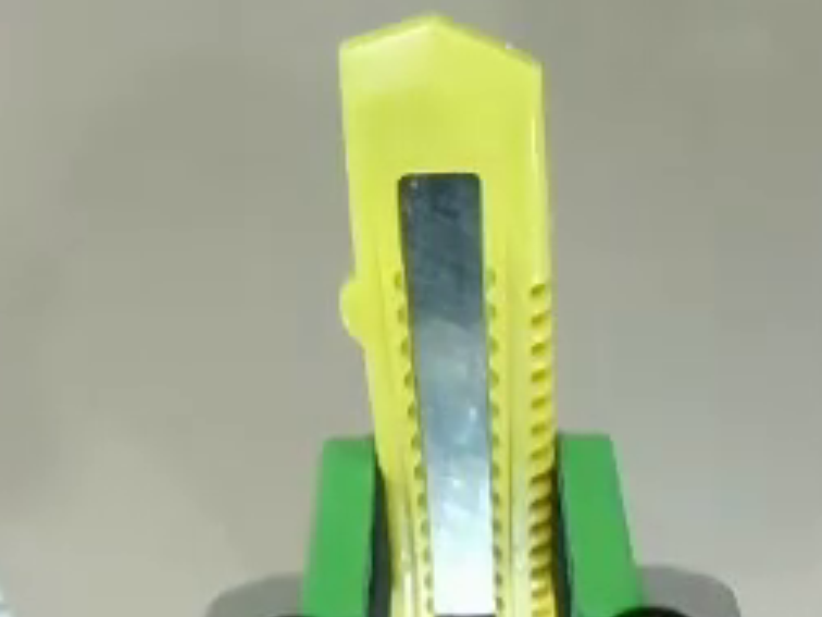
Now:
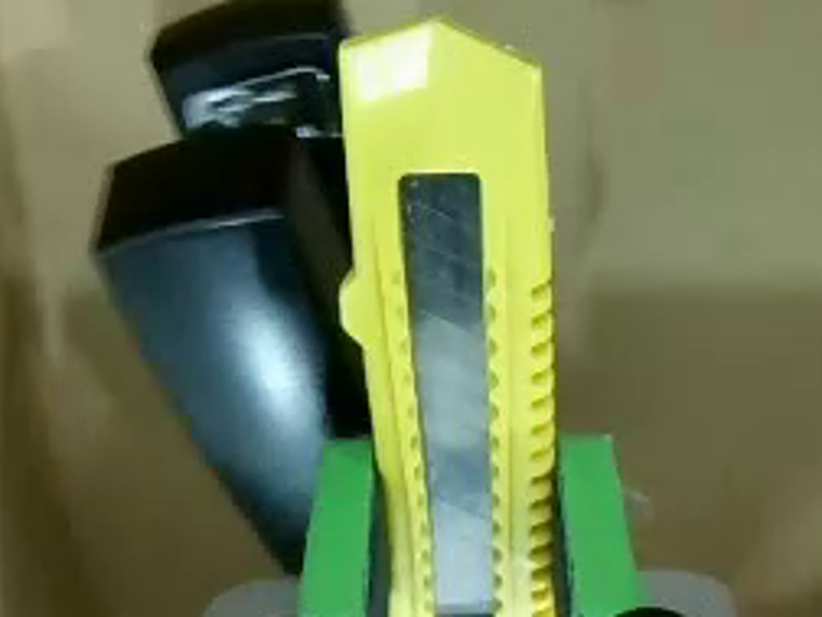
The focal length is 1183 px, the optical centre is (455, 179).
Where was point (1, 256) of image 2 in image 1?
out of view
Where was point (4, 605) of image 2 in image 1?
out of view
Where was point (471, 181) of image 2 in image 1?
moved
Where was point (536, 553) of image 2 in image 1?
moved
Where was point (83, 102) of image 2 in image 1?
out of view
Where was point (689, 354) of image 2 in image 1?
out of view
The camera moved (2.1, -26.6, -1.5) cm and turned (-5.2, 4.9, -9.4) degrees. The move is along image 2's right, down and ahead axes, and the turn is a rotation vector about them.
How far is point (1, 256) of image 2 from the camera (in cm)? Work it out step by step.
Same point in image 1: out of view, so can't triangulate
Estimated depth ~ 20.8 cm
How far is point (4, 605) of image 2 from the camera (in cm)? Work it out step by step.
Same point in image 1: out of view, so can't triangulate
Estimated depth ~ 20.3 cm
